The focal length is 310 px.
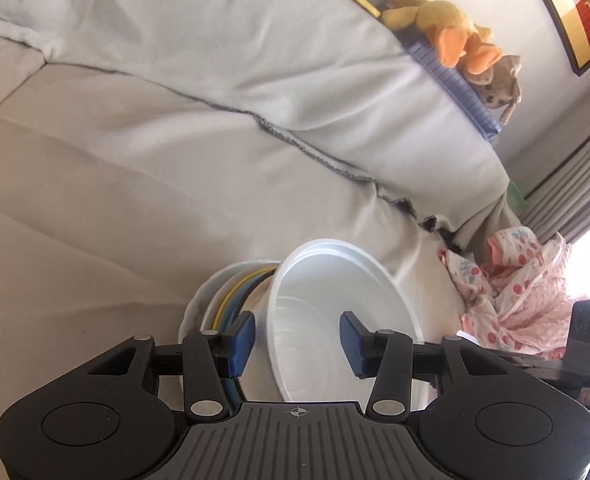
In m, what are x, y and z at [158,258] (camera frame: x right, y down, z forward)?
(-0.124, 0.017, 0.262)

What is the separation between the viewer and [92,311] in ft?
0.66

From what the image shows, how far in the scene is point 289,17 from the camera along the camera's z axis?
1.308 ft

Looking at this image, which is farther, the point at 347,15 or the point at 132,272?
the point at 347,15

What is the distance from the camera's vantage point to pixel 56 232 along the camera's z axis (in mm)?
210

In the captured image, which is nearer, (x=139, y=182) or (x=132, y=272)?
(x=132, y=272)

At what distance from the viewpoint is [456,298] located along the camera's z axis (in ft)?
2.08

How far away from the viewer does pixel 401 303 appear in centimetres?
19.6

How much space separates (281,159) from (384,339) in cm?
41.6

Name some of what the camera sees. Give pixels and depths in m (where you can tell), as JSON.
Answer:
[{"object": "framed pic", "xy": [585, 8]}, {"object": "sofa", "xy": [130, 177], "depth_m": 0.285}]

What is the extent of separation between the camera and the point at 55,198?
0.22 metres

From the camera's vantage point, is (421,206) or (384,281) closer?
(384,281)

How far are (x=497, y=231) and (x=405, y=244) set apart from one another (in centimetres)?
39.0

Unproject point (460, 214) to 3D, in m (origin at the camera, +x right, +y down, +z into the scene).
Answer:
(0.461, -0.072, 0.774)

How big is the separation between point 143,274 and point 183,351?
0.19 meters

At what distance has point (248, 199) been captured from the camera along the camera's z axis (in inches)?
14.91

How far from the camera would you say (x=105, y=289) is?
0.22 meters

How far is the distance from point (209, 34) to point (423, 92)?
1.363ft
